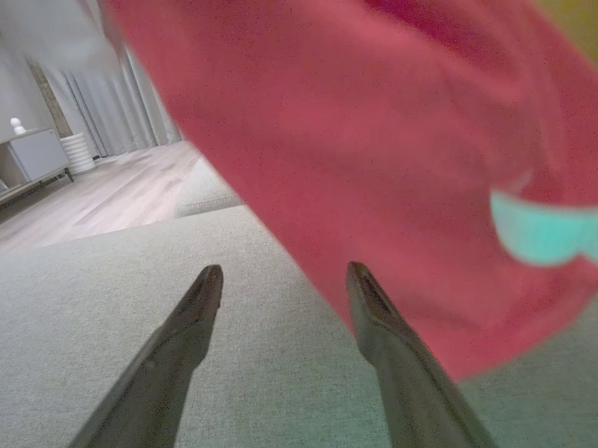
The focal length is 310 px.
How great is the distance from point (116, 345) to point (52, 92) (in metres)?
3.515

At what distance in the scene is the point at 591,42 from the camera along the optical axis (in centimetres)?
51.1

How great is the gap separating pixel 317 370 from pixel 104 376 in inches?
6.00

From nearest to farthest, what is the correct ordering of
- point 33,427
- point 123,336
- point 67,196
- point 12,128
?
point 33,427
point 123,336
point 67,196
point 12,128

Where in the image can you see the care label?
(565, 243)

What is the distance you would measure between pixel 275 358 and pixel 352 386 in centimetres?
5.2

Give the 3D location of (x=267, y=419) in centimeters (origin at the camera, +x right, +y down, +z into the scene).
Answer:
(-1.8, 11.2, 16.7)

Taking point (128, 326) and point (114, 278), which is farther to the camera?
point (114, 278)

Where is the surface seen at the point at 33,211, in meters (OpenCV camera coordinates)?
(-1.850, -0.091, 2.017)

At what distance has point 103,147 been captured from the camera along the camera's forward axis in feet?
11.467

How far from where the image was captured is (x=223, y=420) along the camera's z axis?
16.9cm

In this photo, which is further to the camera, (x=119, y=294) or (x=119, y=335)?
(x=119, y=294)

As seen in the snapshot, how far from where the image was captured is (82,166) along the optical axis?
113.38 inches

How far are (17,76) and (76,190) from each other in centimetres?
130.9

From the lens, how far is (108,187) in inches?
88.33

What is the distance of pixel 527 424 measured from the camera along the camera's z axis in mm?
150

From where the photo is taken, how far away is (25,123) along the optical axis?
2.608 m

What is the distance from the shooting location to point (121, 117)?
3401 millimetres
